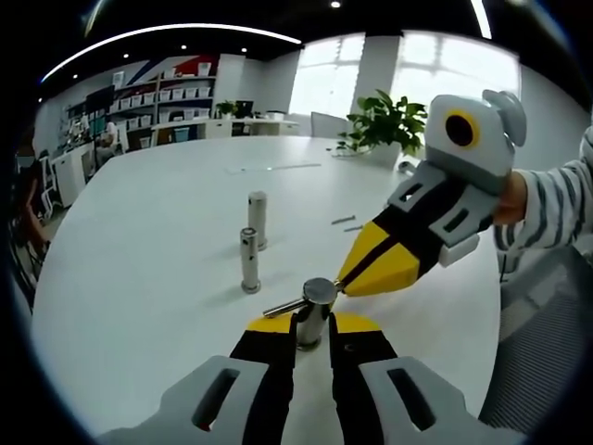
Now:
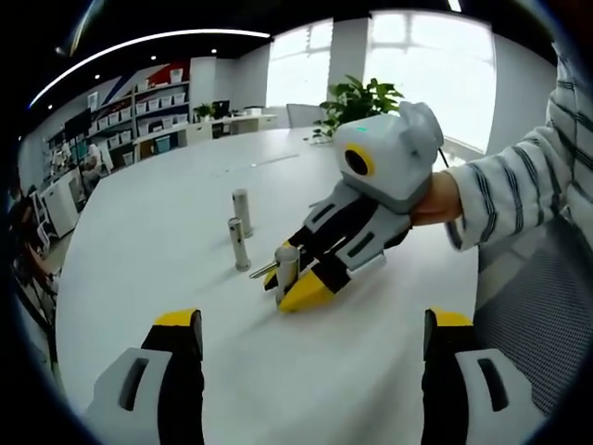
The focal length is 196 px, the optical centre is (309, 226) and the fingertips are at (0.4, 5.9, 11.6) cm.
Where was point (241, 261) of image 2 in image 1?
[249, 281]
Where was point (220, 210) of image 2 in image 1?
[231, 213]
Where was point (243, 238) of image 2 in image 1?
[256, 253]
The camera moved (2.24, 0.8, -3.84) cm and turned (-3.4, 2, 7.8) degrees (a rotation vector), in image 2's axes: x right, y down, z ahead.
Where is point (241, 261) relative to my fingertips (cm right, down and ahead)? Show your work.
In image 1: (249, 281)
Lens distortion: too large to triangulate
Estimated depth ≈ 20.4 cm
Right of the camera ≈ -7.5 cm
Down from the camera ≈ 3.9 cm
Offset = (right, down, depth) - fingertips = (-7.5, 3.9, 20.4) - (0.4, 5.9, 11.6) = (-7.9, -2.0, 8.8) cm
Between the fingers? no
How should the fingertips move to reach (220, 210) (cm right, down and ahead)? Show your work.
In image 1: (231, 213)
Lens distortion: small
Without the rotation = (231, 213) rotated by (3.4, -2, -7.8) degrees = (221, 212)
Parallax in y = 212 - 210 = 2 px, too small to triangulate
Estimated depth ≈ 31.4 cm
Right of the camera ≈ -15.3 cm
Down from the camera ≈ -2.7 cm
Offset = (right, down, depth) - fingertips = (-15.3, -2.7, 31.4) - (0.4, 5.9, 11.6) = (-15.7, -8.6, 19.8) cm
Between the fingers? no
